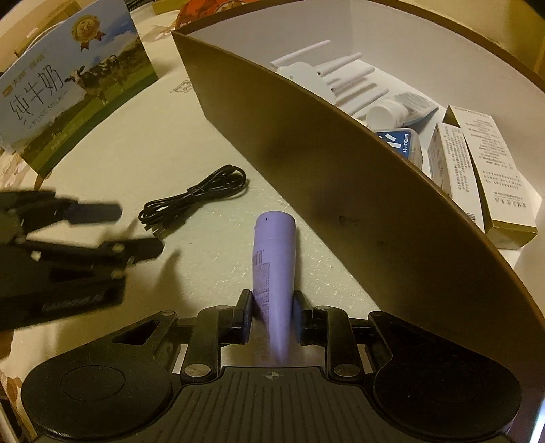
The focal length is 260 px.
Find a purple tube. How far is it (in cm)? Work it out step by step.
Location: (274, 259)
Endpoints: (252, 286), (294, 286)
Size in pixels = 294 - 252 = 42 px
Real size ≈ 2.2 cm
Depth = focal length × real size / size in pixels = 260 × 2.2 / 42 = 13.6 cm
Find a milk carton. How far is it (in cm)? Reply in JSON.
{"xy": [75, 98], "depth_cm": 26.9}
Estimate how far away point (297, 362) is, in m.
0.14
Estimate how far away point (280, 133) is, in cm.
13.1
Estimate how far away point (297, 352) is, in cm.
14.3
